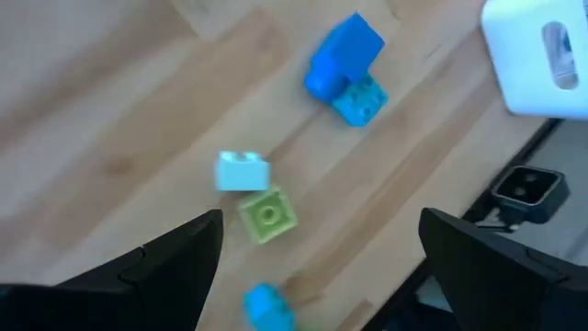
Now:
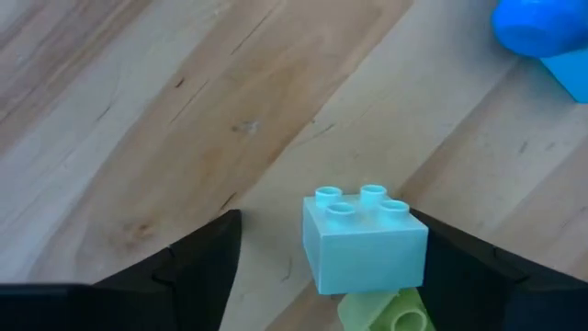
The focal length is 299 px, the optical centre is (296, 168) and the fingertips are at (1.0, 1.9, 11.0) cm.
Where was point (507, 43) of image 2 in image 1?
[313, 93]
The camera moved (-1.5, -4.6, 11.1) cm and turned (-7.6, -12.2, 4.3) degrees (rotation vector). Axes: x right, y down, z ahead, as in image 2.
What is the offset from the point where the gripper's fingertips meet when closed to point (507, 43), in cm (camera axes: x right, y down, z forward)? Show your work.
Match in image 1: (313, 93)
Lens distortion: small
With the camera's turn undone = (313, 93) rotated by (7.6, 12.2, -4.3) degrees = (373, 42)
Disparity in x = 373 - 507 = -134 px
Pixels from centre = 373 - 296 = 77 px
Depth = (focal length * move right - pixels from centre * move ahead) / disparity = (299 * (-1.5) - 77 * 11.1) / (-134) = (-448.5 - 854.7) / (-134) = -1303.2 / (-134) = 9.7 cm
Right of the camera: about 7.0 cm
Down from the camera: about -4.1 cm
Offset = (right, down, depth) - fingertips = (7.0, -4.1, 9.7) - (1.0, 1.9, 11.0) = (6.0, -6.0, -1.3) cm
Between the fingers? no
